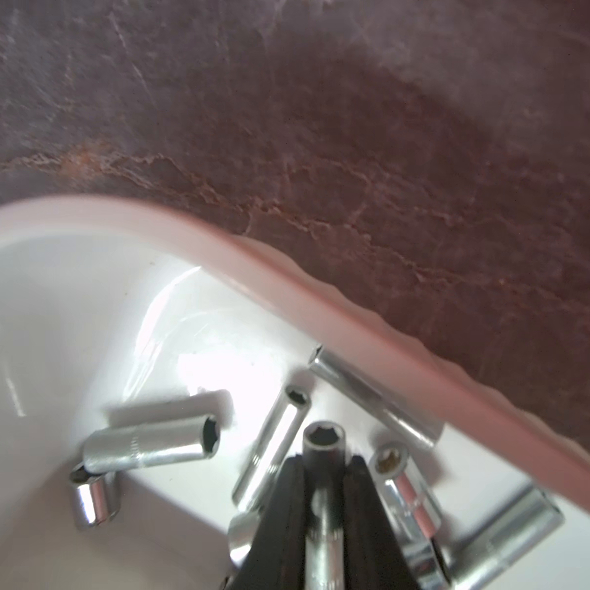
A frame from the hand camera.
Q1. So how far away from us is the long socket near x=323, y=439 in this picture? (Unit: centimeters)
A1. 9 cm

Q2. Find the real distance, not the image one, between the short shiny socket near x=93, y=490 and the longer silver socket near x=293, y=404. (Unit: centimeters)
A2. 9 cm

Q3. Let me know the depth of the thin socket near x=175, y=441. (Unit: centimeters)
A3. 12 cm

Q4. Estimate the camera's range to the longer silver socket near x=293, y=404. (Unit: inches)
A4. 5 in

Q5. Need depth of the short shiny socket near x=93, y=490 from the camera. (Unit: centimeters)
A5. 13 cm

